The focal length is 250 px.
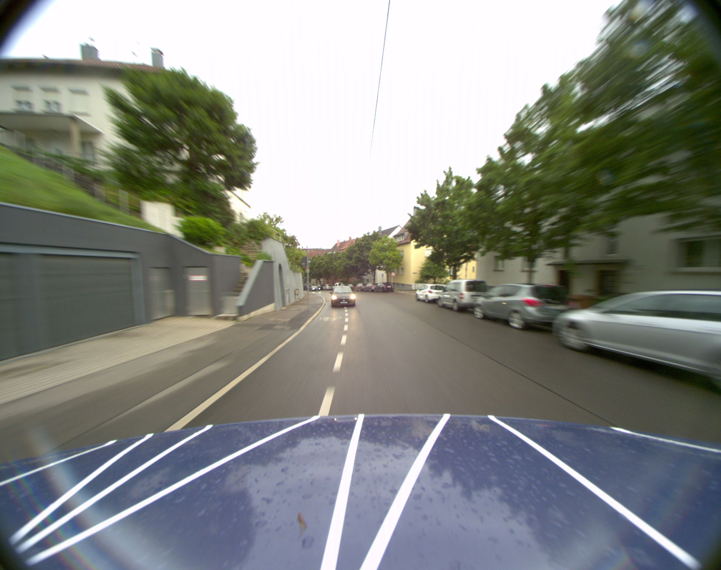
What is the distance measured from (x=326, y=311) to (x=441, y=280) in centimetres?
2705

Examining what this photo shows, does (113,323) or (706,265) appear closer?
(113,323)

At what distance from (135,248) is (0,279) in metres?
3.27

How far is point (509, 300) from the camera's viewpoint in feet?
29.8

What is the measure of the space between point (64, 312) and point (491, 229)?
17211 mm

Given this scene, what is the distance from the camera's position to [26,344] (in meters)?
5.58

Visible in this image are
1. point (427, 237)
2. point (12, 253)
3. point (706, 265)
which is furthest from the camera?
point (427, 237)

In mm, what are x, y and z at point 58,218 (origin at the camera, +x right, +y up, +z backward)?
(-7643, 1729, -6371)

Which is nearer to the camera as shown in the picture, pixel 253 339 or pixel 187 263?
pixel 253 339

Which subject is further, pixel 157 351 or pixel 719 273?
pixel 719 273

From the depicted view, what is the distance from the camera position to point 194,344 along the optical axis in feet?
23.0

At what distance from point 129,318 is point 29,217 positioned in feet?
11.9

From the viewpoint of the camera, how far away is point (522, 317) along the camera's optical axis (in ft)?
27.7

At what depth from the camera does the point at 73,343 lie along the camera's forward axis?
21.5 feet

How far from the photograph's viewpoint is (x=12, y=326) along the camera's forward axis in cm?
540

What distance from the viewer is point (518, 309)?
8627mm

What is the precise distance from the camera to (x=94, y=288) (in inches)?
280

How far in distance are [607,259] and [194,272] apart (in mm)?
18124

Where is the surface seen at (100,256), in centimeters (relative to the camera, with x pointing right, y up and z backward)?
(-741, 89, -716)

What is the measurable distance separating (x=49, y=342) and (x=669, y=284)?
63.4ft

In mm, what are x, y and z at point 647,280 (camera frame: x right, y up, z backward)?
(11500, 312, -10205)

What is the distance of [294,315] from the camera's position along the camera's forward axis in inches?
511

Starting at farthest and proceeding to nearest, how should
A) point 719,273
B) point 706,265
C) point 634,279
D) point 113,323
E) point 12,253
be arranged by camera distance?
1. point 634,279
2. point 706,265
3. point 719,273
4. point 113,323
5. point 12,253
